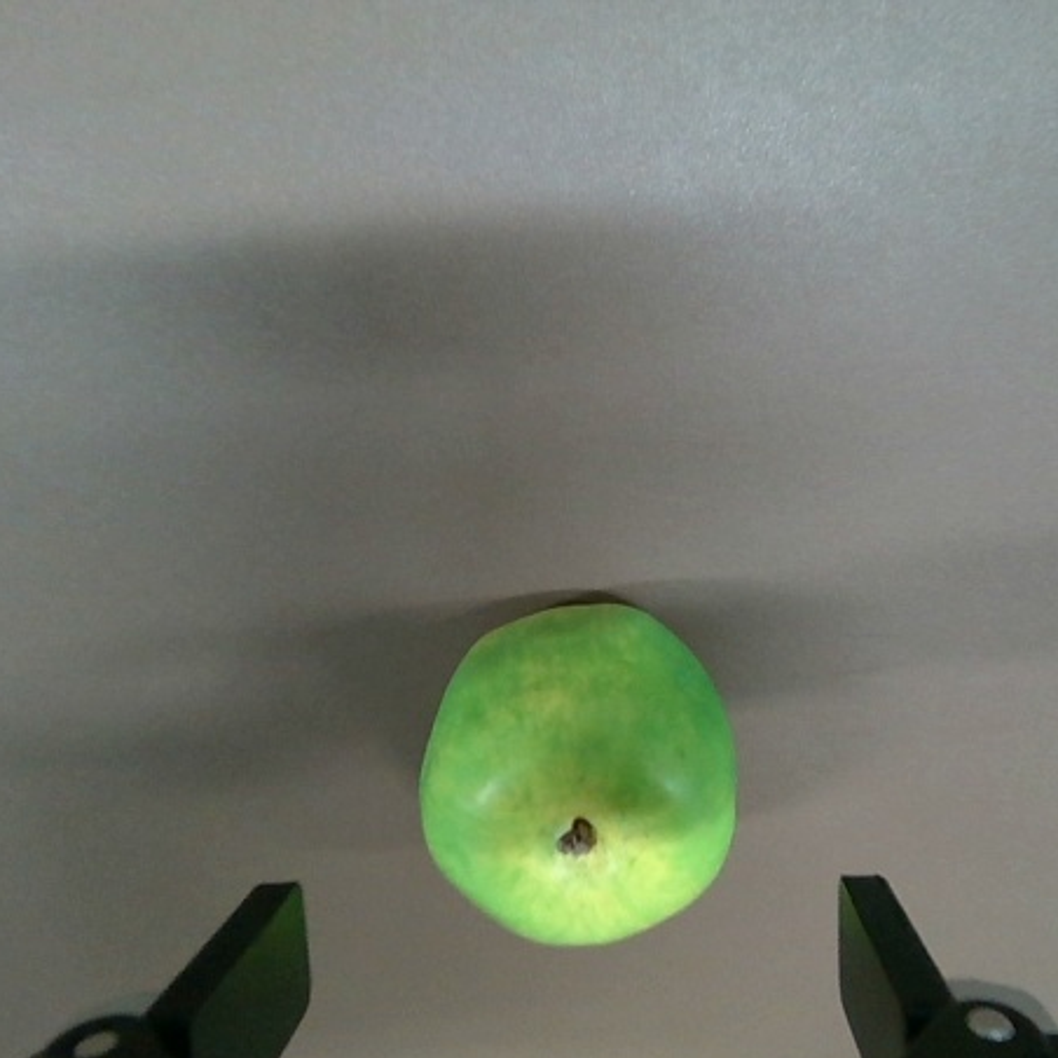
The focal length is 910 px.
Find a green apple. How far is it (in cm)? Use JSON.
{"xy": [576, 782], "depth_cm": 19.5}
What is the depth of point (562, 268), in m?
0.214
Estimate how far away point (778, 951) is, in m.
0.293
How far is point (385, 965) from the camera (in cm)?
29.0
